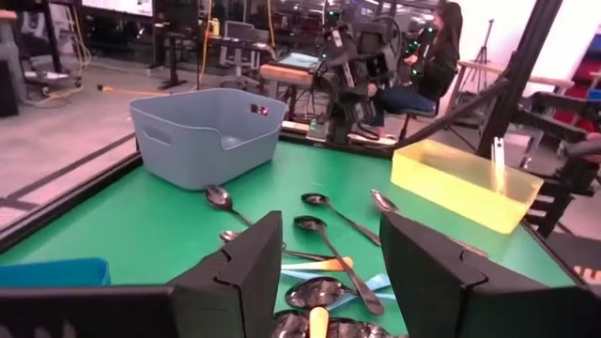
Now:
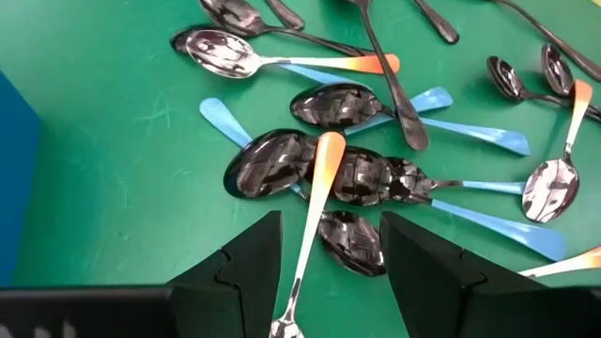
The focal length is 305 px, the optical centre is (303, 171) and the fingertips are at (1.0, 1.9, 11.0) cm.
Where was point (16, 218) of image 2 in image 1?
out of view
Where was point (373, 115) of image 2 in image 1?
[342, 295]
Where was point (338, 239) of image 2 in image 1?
out of view
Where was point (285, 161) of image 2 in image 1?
[285, 336]
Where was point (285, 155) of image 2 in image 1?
[284, 331]
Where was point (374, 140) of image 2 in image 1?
[346, 313]
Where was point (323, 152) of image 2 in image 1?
[313, 322]
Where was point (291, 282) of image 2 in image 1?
out of view
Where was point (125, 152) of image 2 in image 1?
out of view
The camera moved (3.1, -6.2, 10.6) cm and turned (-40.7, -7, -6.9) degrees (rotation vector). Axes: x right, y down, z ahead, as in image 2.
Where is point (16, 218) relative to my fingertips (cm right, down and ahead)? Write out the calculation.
Match in image 1: out of view, so can't triangulate
Depth by eye ≈ 17.0 cm
Right of the camera ≈ -16.2 cm
Down from the camera ≈ 2.6 cm
From the fingertips = (right, down, depth) − fingertips = (-16.2, 2.6, 17.0) − (1.0, 1.9, 11.0) = (-17.2, 0.7, 6.0) cm
If I closed now, would that point be between the fingertips? no
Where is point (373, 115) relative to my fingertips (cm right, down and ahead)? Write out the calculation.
Match in image 1: (342, 295)
Lens distortion: small
Corrected for the turn = (342, 295) rotated by (40.7, 7, 6.9) degrees = (379, 75)
Parallax in y = 75 − 115 = -40 px
Pixels from centre = 75 − 171 = -96 px
Depth = (focal length × move down − pixels from centre × move ahead) ÷ parallax = (305 × (-6.2) − (-96) × 10.6) ÷ (-40) = (-1891 − (-1017.6)) ÷ (-40) = -873.4 ÷ (-40) = 21.8 cm
Right of the camera = (x − centre x) × depth ÷ focal length = (373 − 303) × 21.8 ÷ 305 = 5.0 cm
Down from the camera = (y − centre y) × depth ÷ focal length = (115 − 171) × 21.8 ÷ 305 = -4.0 cm
From the fingertips = (right, down, depth) − fingertips = (5.0, -4.0, 21.8) − (1.0, 1.9, 11.0) = (4.0, -5.9, 10.8) cm
If I closed now, would that point be between the fingertips? no
